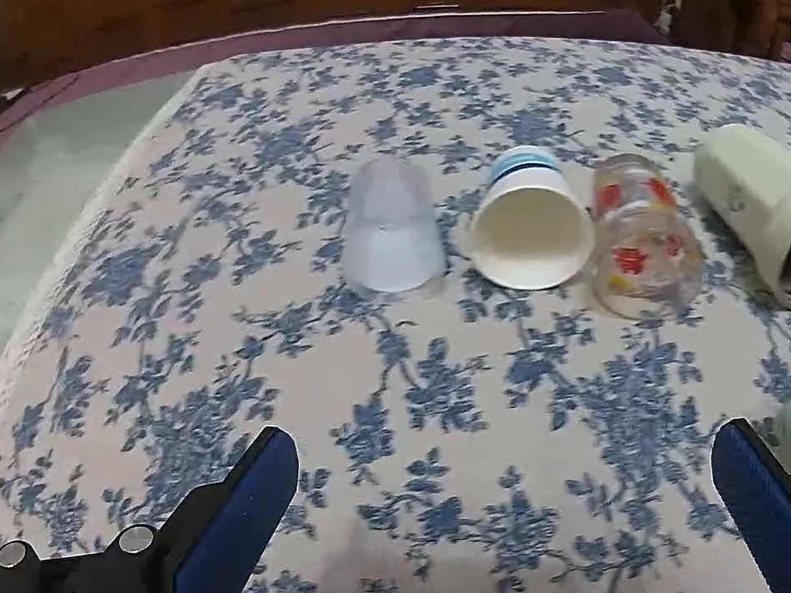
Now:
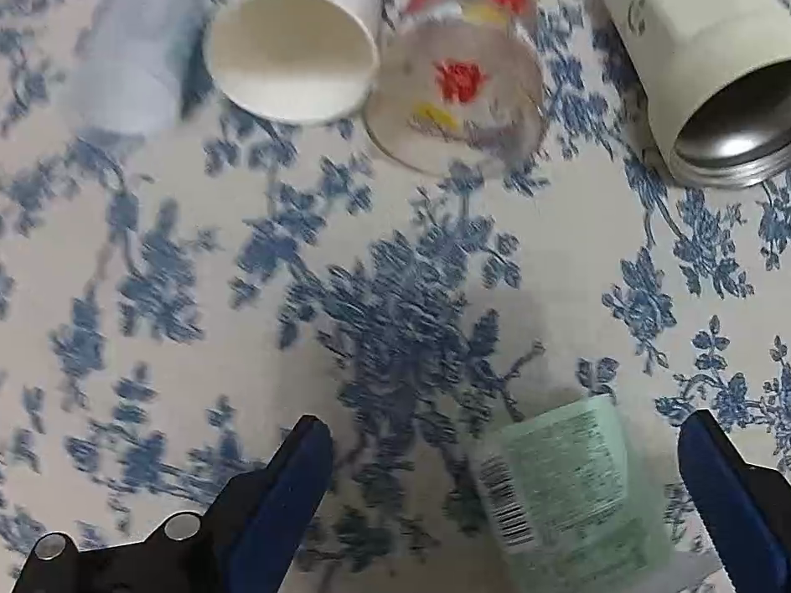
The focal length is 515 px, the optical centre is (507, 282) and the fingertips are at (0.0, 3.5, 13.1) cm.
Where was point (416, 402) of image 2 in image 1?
[655, 456]
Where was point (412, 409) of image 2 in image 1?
[654, 461]
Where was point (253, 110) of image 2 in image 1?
[497, 281]
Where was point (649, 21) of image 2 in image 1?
[747, 201]
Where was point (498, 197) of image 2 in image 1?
[674, 329]
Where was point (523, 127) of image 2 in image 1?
[680, 286]
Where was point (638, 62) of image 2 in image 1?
[742, 232]
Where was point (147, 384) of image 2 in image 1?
[439, 463]
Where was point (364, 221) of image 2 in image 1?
[593, 349]
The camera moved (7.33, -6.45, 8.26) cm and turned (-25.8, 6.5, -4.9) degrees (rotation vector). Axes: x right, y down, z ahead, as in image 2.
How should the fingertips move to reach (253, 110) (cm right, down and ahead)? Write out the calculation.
In image 1: (497, 281)
Lens distortion: too large to triangulate
Depth: about 19.3 cm
Right of the camera: about -10.9 cm
Down from the camera: about -7.4 cm
From the fingertips = (right, down, depth) - fingertips = (-10.9, -7.4, 19.3) - (0.0, 3.5, 13.1) = (-10.9, -10.9, 6.2) cm
If I closed now, would that point be between the fingertips? no
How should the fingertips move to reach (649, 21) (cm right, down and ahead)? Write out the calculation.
In image 1: (747, 201)
Lens distortion: too large to triangulate
Depth: about 19.5 cm
Right of the camera: about 6.1 cm
Down from the camera: about -11.2 cm
From the fingertips = (right, down, depth) - fingertips = (6.1, -11.2, 19.5) - (0.0, 3.5, 13.1) = (6.1, -14.7, 6.4) cm
If I closed now, would that point be between the fingertips? no
